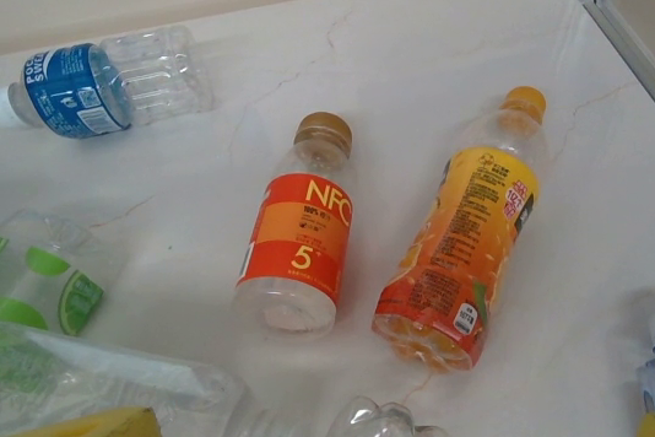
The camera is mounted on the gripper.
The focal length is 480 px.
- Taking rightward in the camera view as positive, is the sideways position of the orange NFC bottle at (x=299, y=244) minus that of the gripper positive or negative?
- negative
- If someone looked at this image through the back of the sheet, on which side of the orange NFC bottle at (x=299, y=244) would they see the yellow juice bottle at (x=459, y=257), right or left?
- left
